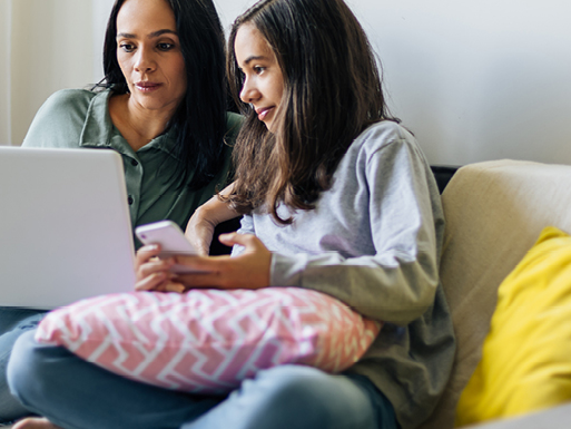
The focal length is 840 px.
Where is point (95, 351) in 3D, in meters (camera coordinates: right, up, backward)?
(-0.23, -0.17, -1.03)

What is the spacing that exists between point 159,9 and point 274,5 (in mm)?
399

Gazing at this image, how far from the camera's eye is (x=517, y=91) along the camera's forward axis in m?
1.51

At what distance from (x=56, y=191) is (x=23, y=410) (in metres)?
0.38

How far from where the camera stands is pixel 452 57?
1.60 metres

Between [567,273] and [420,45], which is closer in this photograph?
[567,273]

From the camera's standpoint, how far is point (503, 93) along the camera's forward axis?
1527mm

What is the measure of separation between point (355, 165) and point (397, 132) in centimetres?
8

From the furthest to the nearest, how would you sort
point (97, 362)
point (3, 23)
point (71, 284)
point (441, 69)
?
point (3, 23), point (441, 69), point (71, 284), point (97, 362)

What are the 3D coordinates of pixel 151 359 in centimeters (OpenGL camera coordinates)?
(-16, -18, -102)

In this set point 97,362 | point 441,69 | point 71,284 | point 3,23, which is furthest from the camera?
point 3,23

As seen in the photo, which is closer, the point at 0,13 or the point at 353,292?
the point at 353,292

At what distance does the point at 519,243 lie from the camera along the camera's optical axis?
129cm

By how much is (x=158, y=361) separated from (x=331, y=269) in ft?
0.86

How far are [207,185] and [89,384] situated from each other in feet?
2.34

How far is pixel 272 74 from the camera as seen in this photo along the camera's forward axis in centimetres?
138

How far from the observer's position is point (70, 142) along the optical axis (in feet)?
5.64

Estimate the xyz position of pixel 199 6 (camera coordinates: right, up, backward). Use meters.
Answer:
(-0.18, 0.43, -1.72)

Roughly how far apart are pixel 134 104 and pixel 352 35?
59 centimetres

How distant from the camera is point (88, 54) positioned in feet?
7.90

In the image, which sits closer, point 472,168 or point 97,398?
point 97,398

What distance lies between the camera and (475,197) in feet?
4.46

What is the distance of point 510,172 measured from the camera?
52.6 inches
